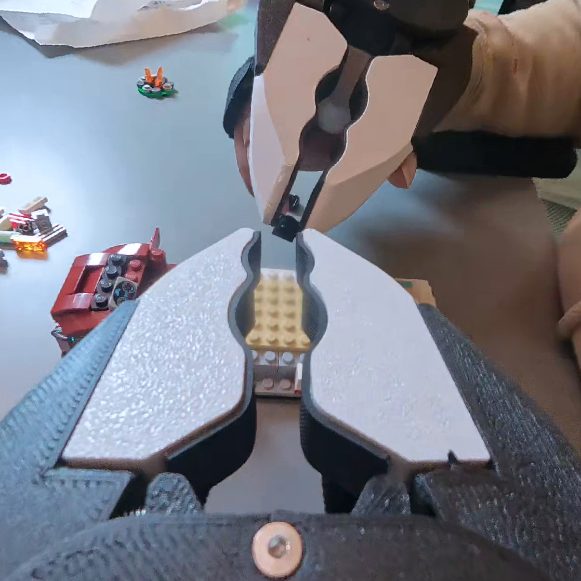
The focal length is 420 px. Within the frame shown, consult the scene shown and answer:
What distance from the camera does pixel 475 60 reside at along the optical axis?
0.877 ft

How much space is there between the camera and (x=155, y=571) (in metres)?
0.050

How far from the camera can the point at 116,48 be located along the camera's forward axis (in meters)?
0.421

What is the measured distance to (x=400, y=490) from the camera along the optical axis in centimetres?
6.2

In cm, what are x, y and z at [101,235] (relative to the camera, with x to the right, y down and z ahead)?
(-11.4, -3.4, 24.7)

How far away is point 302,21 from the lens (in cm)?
16.0

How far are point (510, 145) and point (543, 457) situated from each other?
1.165ft

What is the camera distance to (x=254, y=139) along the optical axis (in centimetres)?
14.9

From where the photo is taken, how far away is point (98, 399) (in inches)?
2.87

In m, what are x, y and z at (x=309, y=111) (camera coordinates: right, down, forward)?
(0.007, -0.066, 0.149)

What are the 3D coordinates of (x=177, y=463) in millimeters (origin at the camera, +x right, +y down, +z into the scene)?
(-18, 27, 66)

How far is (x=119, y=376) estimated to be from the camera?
0.077m

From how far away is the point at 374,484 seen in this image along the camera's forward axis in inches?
2.45
